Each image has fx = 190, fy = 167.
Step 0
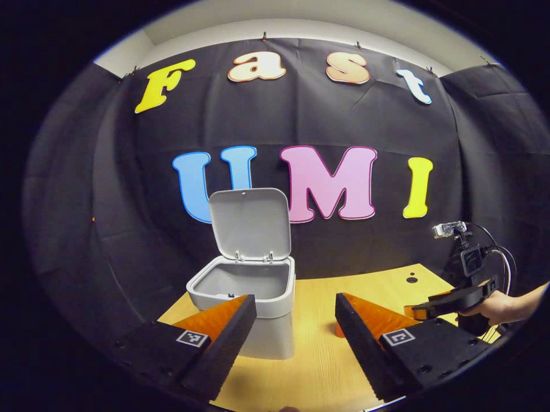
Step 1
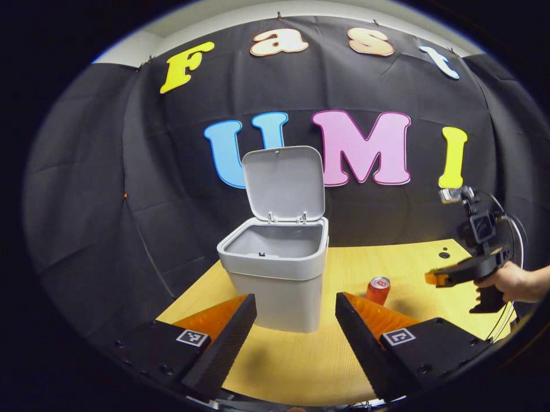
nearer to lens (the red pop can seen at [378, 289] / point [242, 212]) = the red pop can seen at [378, 289]
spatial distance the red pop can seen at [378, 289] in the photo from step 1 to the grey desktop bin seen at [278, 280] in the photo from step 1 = 0.27m
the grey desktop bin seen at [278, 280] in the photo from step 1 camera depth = 0.30m
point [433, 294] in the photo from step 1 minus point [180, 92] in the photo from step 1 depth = -0.24m
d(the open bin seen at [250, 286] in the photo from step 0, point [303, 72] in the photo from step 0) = 0.88m
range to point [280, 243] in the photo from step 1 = 0.51m
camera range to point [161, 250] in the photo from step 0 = 0.75m
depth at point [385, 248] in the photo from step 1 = 0.68m
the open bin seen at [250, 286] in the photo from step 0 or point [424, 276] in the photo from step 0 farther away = point [424, 276] in the photo from step 0
